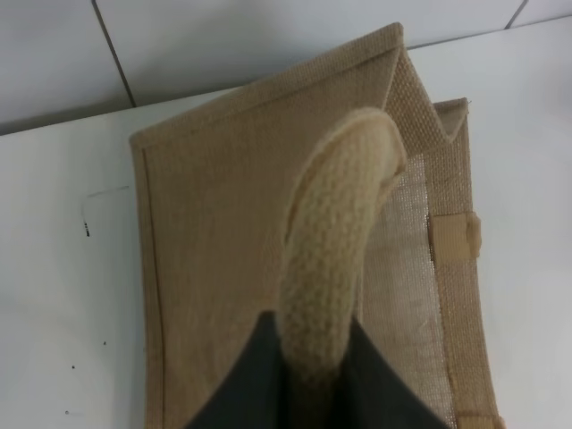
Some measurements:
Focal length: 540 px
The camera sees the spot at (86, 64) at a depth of 0.487 m.
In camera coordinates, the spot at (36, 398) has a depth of 0.493 m.
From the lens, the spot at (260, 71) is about 0.551 m away.
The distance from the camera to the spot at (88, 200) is 0.535 m.
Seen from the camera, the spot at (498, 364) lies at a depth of 0.472 m.
